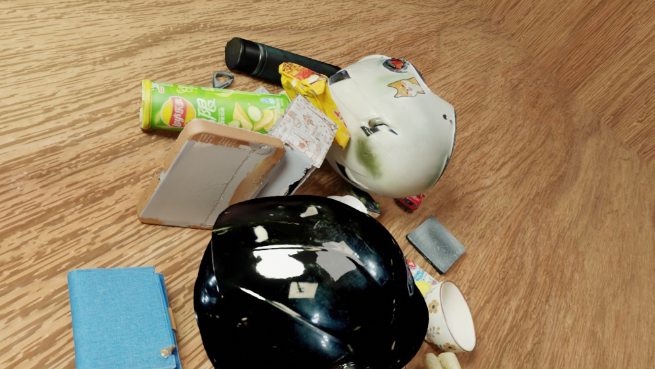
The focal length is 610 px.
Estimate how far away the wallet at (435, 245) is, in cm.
114.0
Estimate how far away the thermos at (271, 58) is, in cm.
119.3
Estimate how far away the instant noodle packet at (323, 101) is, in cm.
92.6
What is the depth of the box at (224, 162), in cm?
81.5
